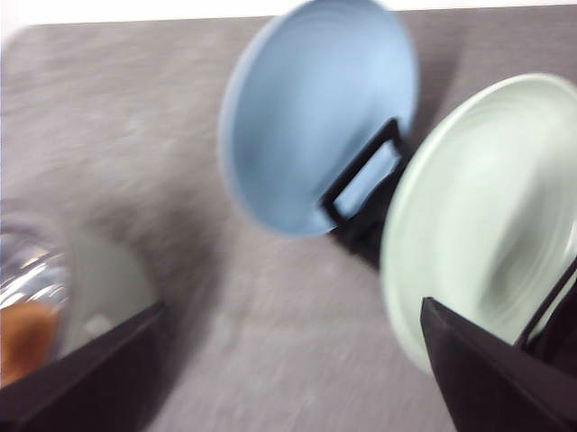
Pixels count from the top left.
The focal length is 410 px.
Operator: Identify whichever of the surface at (492, 294) and the surface at (46, 298) lies farther from the camera.
Robot: The surface at (46, 298).
Operator: Now find how far the surface at (46, 298) is from the surface at (438, 185). No need to be exact.
Robot: 40 centimeters.
Operator: Give me the range from the camera to the surface at (47, 37). No need to be exact.
Robot: 76 centimeters.
Operator: camera to the surface at (438, 185) distance pls
No need to be exact.
Robot: 26 centimeters.
Operator: How far does the surface at (75, 284) lie from the point of view of this shot? No need to be exact.
Robot: 32 centimeters.
Operator: Tell me how far into the scene the surface at (110, 364) sits, measured from the camera. No need to be exact.
Robot: 9 centimeters.
Operator: What's the range from the camera to the surface at (54, 370)? No need to be exact.
Robot: 8 centimeters.
